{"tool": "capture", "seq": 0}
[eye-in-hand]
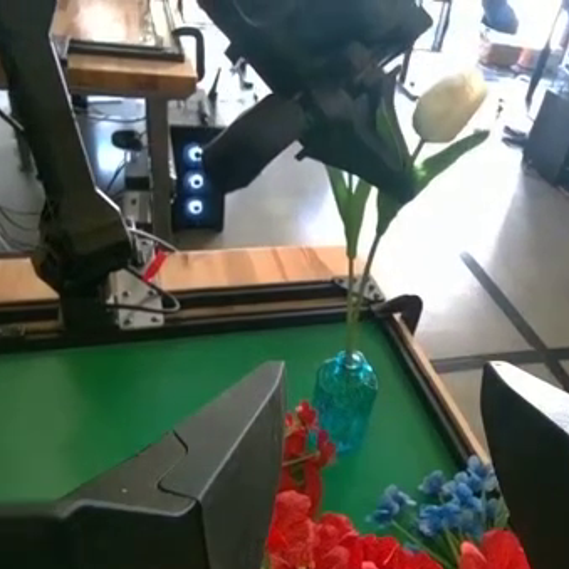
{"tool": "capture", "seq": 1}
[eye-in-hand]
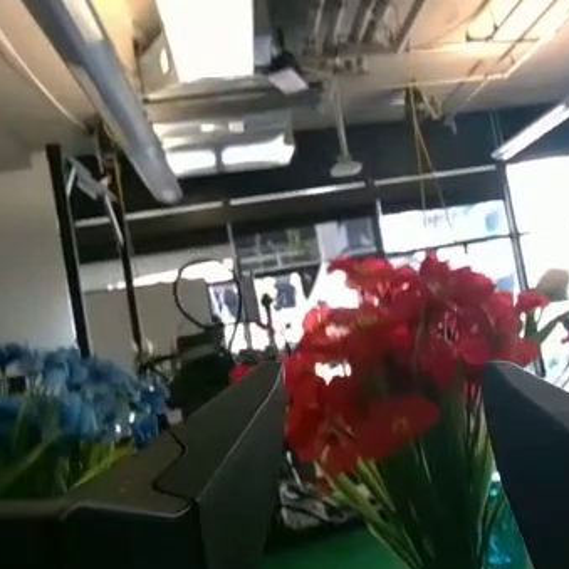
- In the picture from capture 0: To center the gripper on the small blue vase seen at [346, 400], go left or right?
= left
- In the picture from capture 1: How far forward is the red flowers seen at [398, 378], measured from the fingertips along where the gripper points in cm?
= 13
